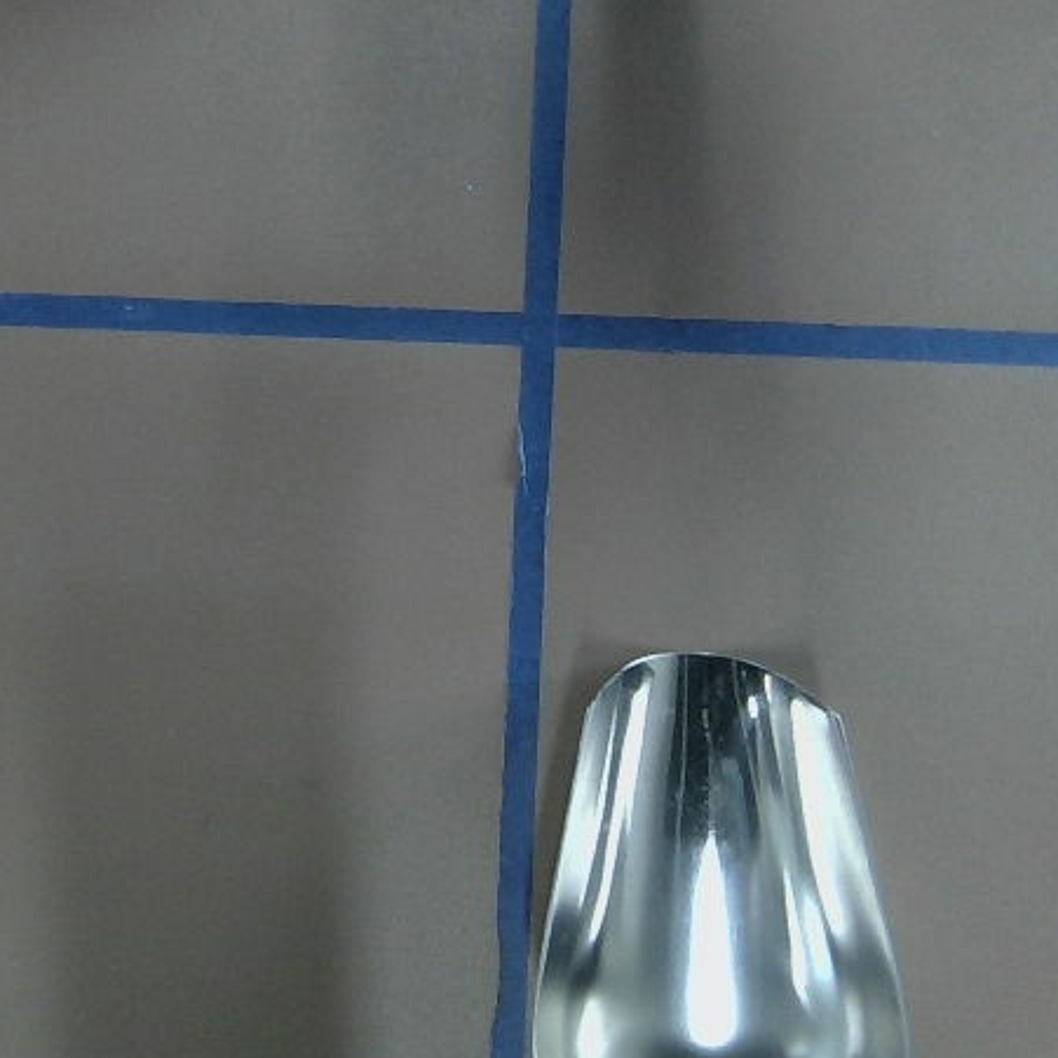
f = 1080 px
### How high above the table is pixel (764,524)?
About 0.0 centimeters

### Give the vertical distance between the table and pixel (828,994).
About 1.7 centimeters

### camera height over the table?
About 32.9 centimeters

